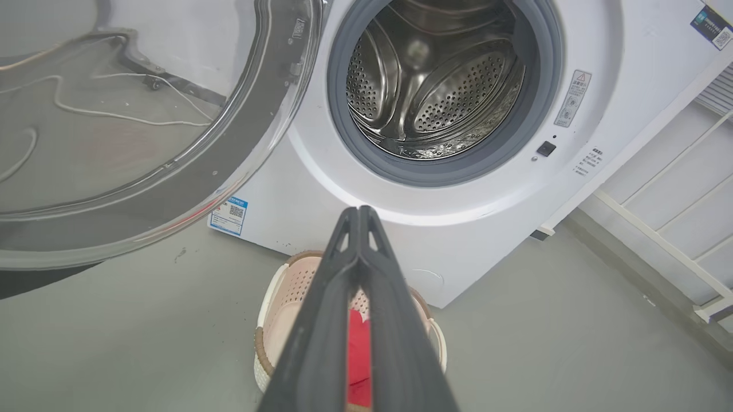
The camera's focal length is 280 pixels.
viewer distance to the spot at column 630, row 332 = 103.6 cm
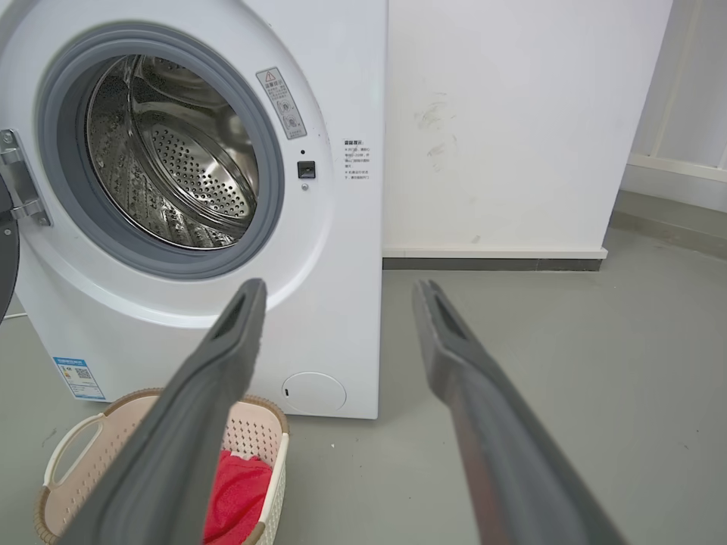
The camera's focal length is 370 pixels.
viewer distance to the spot at column 653, row 313 = 100.3 cm
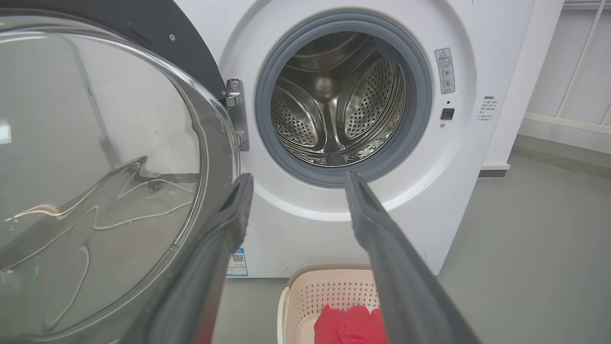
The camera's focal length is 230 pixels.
viewer distance to the spot at column 515, row 231 = 82.8 cm
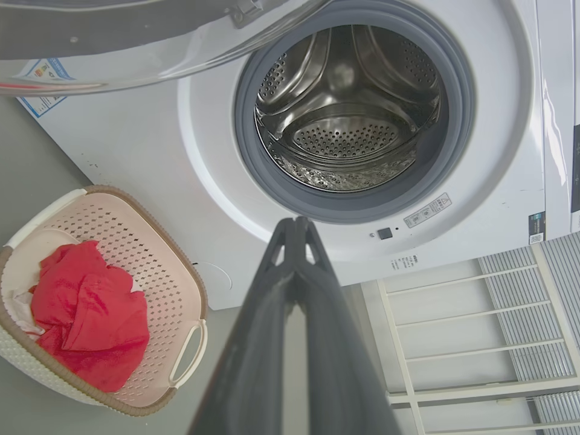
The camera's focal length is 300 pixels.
viewer distance to the spot at column 500, row 374 = 177.0 cm
